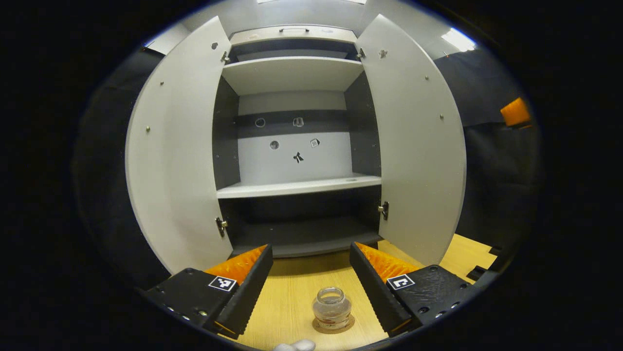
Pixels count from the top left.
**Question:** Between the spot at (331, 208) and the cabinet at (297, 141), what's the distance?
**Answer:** It comes to 34.9 cm.

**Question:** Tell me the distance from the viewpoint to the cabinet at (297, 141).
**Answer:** It's 60.5 cm away.

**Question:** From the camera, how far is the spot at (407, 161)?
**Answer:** I'd say 29.5 cm.

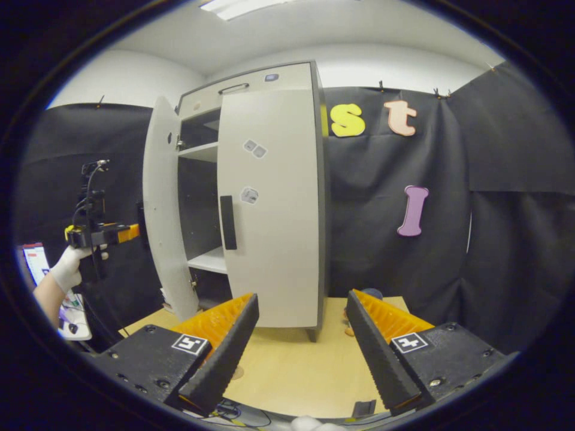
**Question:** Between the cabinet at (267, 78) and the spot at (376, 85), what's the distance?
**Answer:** It comes to 78.4 cm.

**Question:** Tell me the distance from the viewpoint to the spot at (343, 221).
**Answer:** It's 91.2 cm away.

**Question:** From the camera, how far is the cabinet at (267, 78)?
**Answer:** I'd say 45.1 cm.

